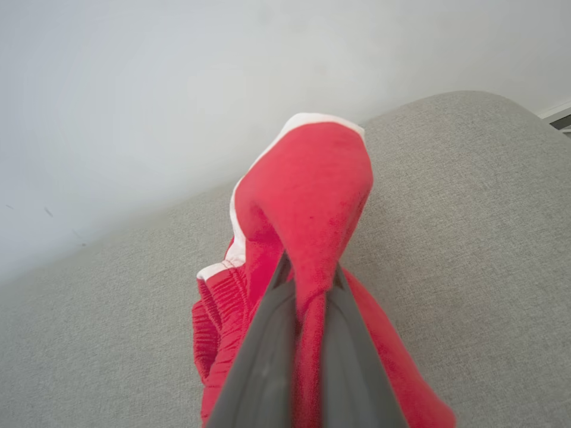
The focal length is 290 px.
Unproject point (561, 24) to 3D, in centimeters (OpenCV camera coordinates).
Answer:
(32.9, -23.1, 31.9)

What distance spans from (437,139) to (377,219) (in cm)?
9.8

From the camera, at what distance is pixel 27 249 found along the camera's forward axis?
20.81 inches

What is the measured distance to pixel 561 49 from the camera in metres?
0.338

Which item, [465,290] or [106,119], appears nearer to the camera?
[465,290]

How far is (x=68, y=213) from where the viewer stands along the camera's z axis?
1.583 ft

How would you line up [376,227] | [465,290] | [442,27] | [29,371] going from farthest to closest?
[442,27] > [29,371] > [376,227] > [465,290]

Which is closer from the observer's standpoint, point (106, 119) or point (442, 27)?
point (442, 27)

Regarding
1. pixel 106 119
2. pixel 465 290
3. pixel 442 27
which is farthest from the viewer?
pixel 106 119

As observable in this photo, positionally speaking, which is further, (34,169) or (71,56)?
(34,169)

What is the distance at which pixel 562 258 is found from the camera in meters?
0.163

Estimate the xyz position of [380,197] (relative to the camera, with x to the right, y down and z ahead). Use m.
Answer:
(0.080, -0.014, 0.241)

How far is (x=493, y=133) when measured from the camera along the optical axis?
0.237 metres

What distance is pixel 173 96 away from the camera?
370 mm

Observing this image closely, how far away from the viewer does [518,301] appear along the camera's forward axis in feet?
0.523

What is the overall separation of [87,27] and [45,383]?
33.5cm

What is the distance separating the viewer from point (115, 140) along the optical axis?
405 mm

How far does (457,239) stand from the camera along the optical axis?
19.6 cm

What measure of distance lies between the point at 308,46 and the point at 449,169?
21.3 centimetres

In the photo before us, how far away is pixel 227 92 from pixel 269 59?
6.3cm

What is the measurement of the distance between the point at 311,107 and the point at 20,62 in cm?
31.5

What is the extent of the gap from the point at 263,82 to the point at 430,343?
0.327m

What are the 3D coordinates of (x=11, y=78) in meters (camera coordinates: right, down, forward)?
(-0.293, -0.145, 0.345)
